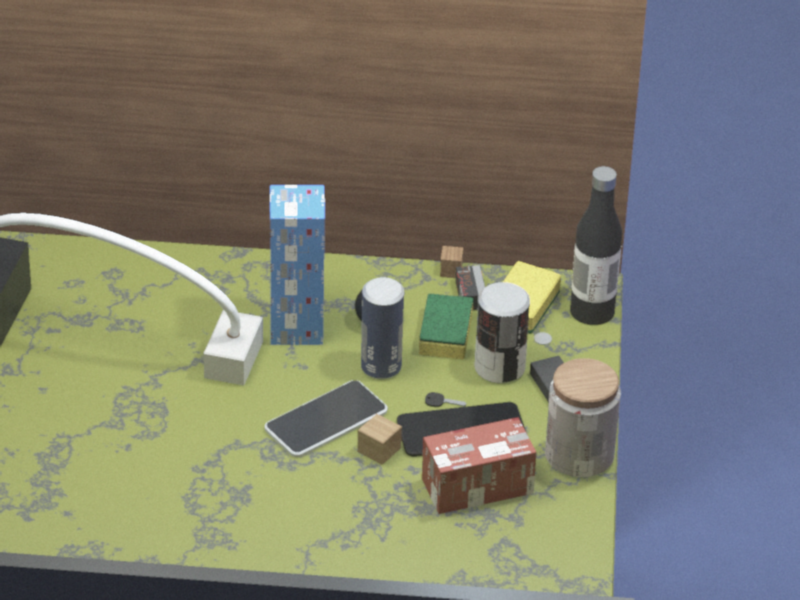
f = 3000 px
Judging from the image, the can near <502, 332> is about 0.13 m long.
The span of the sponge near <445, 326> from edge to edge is 0.06 m.
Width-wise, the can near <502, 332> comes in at 0.07 m.
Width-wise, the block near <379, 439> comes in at 0.06 m.
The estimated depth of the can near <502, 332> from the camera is 3.82 m.
